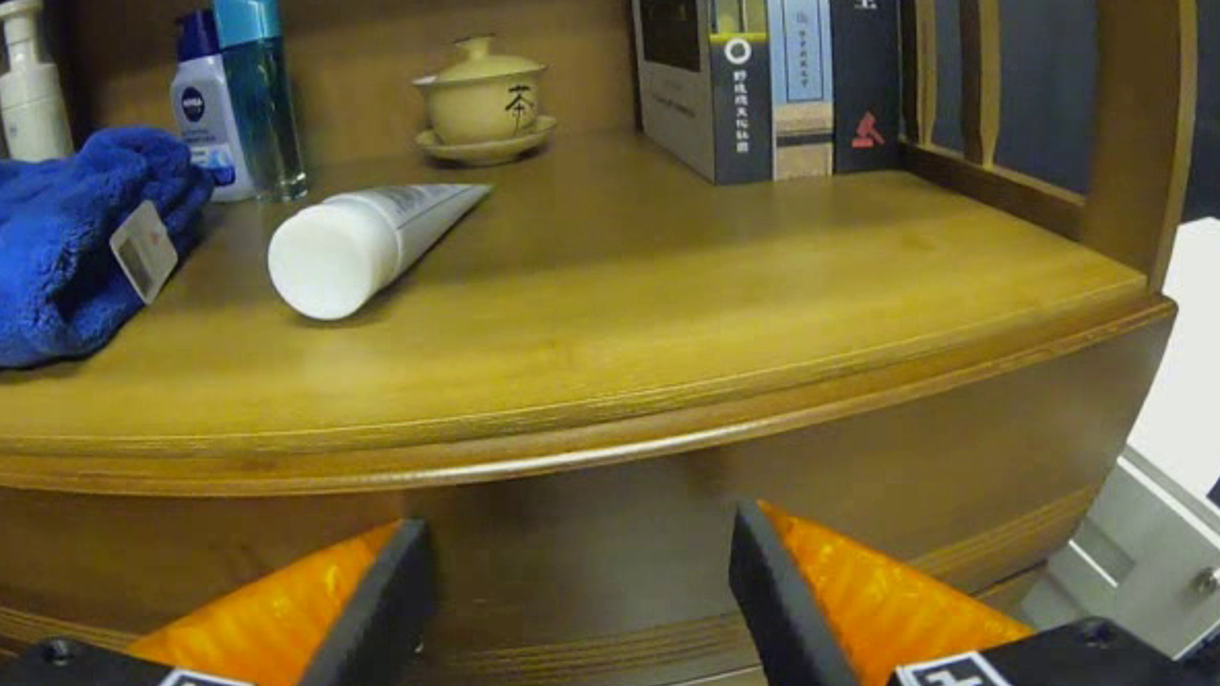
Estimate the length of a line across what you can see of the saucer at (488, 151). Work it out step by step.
Physical size ~ 7.3 cm
Edges: (423, 150), (546, 137)
Size in pixels = sqrt((546 - 423)**2 + (150 - 137)**2) = 124 px
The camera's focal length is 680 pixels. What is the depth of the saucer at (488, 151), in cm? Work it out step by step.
Depth = focal length * physical size / size in pixels = 680 * 7.3 / 124 = 40.0 cm
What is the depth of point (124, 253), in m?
0.219
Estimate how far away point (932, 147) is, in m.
0.294
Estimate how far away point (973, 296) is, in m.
0.179
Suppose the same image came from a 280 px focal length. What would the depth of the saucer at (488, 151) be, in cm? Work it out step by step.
Depth = focal length * physical size / size in pixels = 280 * 7.3 / 124 = 16.5 cm
